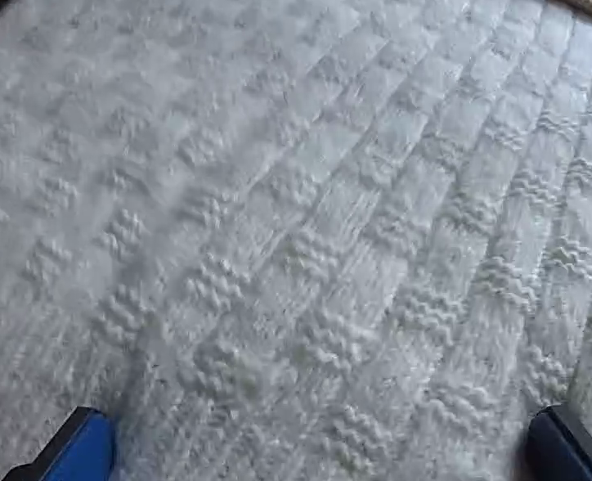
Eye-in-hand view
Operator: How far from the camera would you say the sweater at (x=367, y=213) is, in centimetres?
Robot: It's roughly 12 centimetres from the lens.
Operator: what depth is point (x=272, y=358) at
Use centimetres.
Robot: The depth is 10 centimetres.
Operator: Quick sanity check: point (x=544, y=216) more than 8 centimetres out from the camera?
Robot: yes
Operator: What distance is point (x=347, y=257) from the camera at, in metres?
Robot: Maybe 0.12 metres.
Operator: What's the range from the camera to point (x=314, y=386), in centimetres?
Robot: It's roughly 10 centimetres from the lens.
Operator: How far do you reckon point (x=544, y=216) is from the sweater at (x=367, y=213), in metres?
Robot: About 0.05 metres apart.
